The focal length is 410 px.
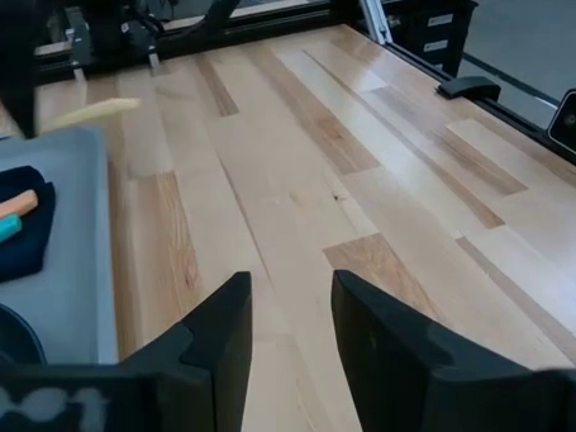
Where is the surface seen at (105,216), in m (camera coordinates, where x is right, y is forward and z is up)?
(-0.137, 0.299, 0.000)

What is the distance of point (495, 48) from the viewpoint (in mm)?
2737

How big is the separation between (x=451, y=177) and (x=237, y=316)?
31.7 centimetres

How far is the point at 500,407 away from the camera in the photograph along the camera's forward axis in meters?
0.046

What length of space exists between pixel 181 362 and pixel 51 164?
0.407 meters

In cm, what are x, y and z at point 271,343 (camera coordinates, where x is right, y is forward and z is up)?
(-1.0, 24.2, -7.6)

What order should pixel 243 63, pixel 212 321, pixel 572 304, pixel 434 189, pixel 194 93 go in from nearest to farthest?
pixel 212 321 → pixel 572 304 → pixel 434 189 → pixel 194 93 → pixel 243 63

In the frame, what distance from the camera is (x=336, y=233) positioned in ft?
1.016

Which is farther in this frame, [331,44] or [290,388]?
[331,44]

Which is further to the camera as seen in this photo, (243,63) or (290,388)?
(243,63)

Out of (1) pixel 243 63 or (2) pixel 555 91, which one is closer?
(1) pixel 243 63

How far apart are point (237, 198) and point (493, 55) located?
2.843 meters

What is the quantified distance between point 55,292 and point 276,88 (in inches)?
13.58

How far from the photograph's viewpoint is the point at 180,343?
0.215 ft

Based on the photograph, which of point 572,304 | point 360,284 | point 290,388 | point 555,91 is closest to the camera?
point 360,284

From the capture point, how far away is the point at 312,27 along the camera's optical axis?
0.653 meters

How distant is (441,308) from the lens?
0.845 feet

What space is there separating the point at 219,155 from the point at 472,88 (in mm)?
285

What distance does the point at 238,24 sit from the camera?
640 millimetres

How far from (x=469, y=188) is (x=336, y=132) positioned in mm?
139

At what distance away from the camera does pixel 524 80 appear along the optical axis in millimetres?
2380

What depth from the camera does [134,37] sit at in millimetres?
583

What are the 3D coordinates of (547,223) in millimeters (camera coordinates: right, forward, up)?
(188, 310, -6)
